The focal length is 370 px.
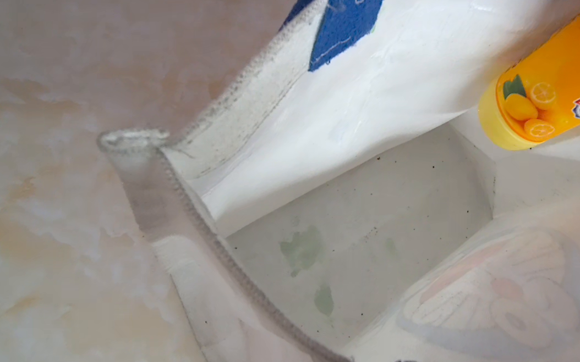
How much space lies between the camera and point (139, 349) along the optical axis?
11.33 inches

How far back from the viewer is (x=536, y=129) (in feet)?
0.664

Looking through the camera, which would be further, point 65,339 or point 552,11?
point 65,339

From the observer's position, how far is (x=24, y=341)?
275 mm

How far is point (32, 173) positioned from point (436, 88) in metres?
0.298

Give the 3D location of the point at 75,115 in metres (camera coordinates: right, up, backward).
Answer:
(-0.162, 0.048, -0.316)

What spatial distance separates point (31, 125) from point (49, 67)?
46 millimetres

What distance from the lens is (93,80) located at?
12.80 inches

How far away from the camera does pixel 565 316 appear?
0.173m

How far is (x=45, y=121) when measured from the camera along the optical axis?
0.310 m

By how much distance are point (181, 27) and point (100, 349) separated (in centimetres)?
25.3

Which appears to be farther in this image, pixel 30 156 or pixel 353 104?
pixel 30 156

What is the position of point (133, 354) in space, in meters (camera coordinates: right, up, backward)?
(-0.108, -0.117, -0.286)

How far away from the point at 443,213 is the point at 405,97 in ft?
0.539

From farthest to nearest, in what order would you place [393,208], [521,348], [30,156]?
[393,208]
[30,156]
[521,348]

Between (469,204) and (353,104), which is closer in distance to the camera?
(353,104)

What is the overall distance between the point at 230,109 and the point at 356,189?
0.264 meters

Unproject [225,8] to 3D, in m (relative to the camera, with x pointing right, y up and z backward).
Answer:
(-0.058, 0.156, -0.369)

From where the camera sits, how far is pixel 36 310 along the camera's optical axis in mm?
280

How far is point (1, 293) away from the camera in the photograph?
0.279m

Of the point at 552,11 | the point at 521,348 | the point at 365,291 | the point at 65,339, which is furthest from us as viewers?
the point at 365,291

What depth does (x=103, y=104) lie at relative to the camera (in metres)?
0.322

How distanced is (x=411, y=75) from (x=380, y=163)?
0.145 m
